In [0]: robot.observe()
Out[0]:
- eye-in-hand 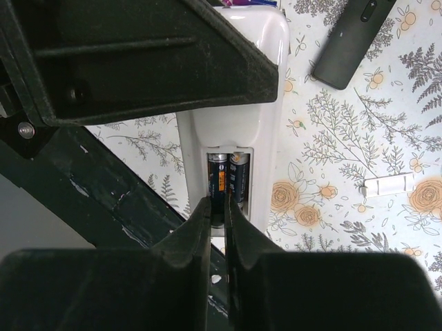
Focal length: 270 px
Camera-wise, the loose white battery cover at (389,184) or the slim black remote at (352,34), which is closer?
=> the slim black remote
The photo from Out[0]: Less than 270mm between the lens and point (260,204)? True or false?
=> true
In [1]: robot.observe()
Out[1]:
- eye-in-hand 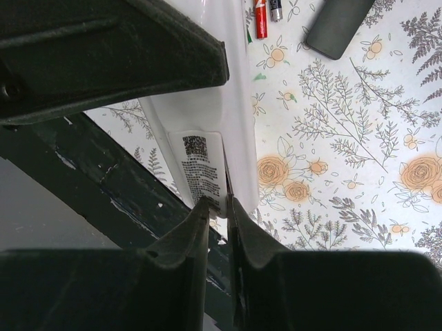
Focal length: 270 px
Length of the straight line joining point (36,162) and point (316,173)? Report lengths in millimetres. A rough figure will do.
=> 346mm
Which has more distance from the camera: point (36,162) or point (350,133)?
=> point (36,162)
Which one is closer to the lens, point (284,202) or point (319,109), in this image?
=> point (319,109)
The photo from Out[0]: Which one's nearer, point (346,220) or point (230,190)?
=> point (230,190)
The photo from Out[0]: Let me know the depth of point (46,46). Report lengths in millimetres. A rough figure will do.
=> 82mm
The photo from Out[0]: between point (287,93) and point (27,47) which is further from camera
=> point (287,93)
